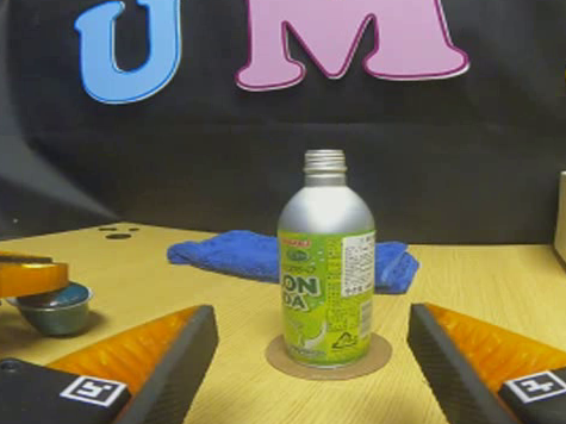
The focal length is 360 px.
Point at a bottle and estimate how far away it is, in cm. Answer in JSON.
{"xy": [325, 226], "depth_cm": 21.2}
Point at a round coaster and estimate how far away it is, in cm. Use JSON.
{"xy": [379, 355], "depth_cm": 24.7}
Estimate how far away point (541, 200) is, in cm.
48.9
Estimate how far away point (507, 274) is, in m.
0.401
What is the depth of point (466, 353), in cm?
9.8
